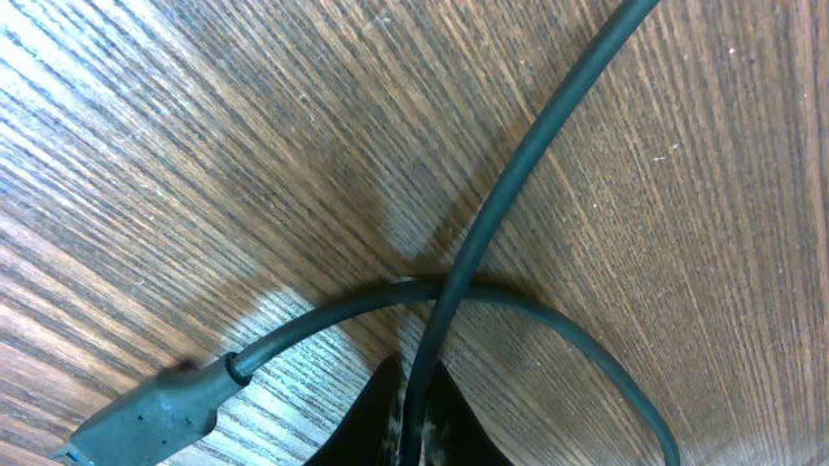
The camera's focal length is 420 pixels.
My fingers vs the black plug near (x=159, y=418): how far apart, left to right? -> 4.8 cm left.
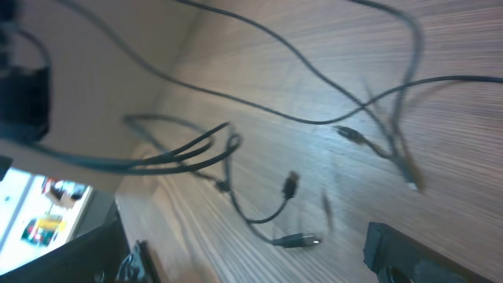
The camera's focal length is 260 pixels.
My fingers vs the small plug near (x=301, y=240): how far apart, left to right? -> 5.8 cm right.
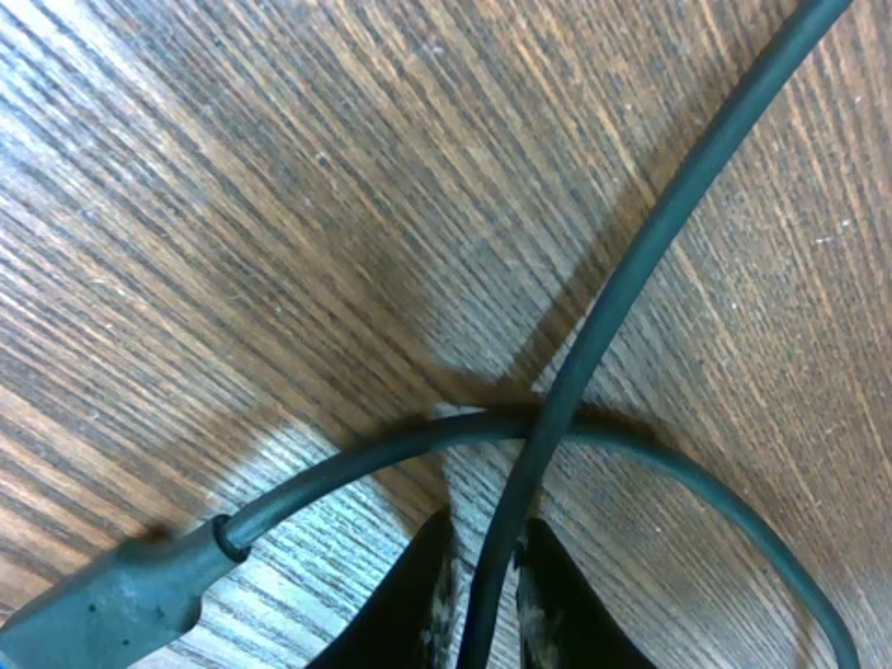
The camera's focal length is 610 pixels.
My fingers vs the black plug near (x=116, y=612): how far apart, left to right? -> 5.1 cm left.
